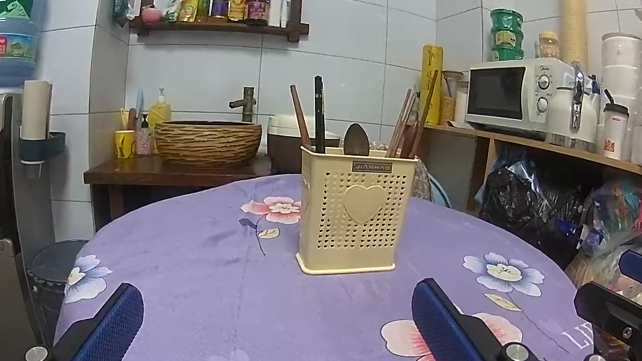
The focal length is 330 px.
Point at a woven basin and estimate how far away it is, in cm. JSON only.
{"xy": [181, 141], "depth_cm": 100.6}
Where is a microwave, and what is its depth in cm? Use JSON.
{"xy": [508, 94], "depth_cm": 93.1}
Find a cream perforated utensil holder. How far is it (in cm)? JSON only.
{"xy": [353, 200], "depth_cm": 39.5}
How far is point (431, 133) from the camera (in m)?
1.56
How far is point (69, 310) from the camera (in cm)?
28.2
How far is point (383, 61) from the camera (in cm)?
146.6
